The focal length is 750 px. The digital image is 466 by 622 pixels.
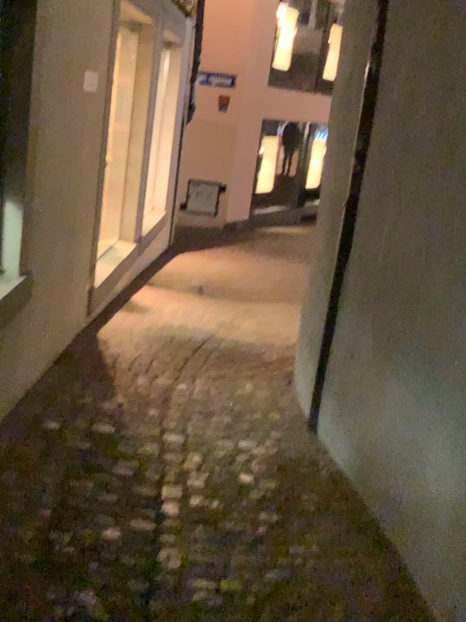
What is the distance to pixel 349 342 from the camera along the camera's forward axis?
332 centimetres

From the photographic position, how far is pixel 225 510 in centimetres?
290

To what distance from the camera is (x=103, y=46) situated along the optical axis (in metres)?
4.45

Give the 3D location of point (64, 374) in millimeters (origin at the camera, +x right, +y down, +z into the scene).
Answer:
(-954, 360, 4280)

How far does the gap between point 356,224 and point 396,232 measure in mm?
528

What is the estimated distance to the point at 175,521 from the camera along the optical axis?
9.11 feet

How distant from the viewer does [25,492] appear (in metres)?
2.78

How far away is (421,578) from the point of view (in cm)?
240

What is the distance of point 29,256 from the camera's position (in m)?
3.70

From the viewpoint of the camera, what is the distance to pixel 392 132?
2915 mm

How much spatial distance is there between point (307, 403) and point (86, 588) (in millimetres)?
1873

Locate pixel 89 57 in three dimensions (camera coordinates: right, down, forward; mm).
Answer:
(-793, -1403, 4084)

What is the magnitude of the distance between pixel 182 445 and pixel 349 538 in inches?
38.7

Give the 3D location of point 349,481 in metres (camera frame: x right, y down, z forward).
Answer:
(0.48, 0.70, 3.20)

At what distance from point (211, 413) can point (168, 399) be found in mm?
280

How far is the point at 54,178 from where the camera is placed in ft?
12.4
